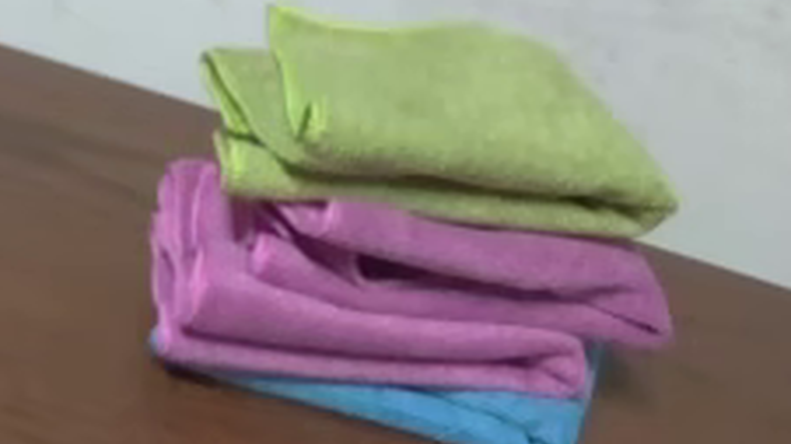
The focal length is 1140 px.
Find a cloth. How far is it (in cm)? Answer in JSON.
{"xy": [435, 117], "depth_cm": 38.9}
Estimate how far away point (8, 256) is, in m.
0.433
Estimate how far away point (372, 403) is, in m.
0.406
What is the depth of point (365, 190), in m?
0.374
